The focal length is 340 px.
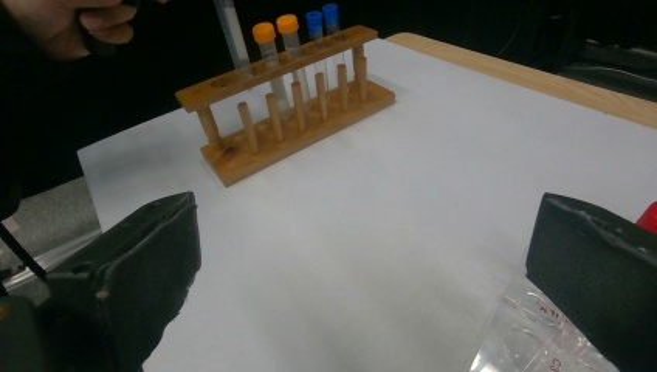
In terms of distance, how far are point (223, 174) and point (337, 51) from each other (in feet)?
0.61

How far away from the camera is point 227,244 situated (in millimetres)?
295

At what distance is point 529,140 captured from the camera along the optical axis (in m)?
0.35

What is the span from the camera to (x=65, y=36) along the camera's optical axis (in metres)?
0.29

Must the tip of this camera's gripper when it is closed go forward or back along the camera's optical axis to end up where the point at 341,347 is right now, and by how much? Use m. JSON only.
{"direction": "forward", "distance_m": 0.108}

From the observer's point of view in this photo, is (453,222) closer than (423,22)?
Yes

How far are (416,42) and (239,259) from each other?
53.2cm

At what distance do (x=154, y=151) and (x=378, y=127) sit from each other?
0.28 metres

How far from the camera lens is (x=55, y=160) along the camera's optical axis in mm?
1119

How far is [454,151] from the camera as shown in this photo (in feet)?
1.17

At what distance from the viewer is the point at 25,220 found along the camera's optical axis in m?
1.27

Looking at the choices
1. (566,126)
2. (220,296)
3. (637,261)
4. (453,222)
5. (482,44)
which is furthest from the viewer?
(482,44)

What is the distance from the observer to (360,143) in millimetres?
382

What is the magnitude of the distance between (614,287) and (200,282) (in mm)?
263

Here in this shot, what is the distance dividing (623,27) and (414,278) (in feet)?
7.29

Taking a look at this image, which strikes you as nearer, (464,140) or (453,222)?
(453,222)

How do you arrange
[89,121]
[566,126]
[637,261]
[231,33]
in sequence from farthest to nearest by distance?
[89,121] > [566,126] > [231,33] > [637,261]

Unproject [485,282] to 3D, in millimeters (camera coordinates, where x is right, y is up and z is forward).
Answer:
(115, -71, 244)

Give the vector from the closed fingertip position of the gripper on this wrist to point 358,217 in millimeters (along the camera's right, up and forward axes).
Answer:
(19, -22, 189)

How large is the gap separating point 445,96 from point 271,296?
334mm

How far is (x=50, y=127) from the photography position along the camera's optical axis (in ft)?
3.44

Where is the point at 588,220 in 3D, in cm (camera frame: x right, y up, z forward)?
(5.5, -0.8, 7.1)

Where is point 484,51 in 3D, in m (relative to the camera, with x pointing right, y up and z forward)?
(0.676, 0.579, 1.450)

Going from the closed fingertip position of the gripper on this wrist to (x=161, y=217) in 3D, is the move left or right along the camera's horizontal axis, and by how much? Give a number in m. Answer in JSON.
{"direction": "left", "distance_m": 0.045}

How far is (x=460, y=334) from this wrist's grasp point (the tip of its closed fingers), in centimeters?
16.0

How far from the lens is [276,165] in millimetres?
369

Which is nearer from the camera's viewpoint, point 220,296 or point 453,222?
point 220,296
